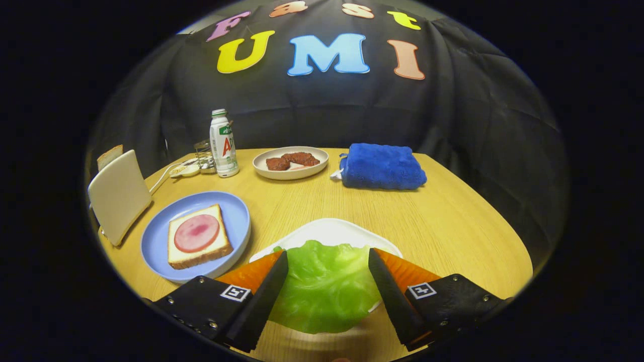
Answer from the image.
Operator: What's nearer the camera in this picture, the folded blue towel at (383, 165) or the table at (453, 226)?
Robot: the table
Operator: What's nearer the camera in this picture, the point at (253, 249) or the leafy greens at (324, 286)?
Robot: the leafy greens at (324, 286)
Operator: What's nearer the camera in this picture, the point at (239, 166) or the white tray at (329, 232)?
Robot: the white tray at (329, 232)
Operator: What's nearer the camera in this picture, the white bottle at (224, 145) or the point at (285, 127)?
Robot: the white bottle at (224, 145)
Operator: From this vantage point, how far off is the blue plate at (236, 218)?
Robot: 223 millimeters
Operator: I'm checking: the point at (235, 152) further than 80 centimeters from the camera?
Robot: no
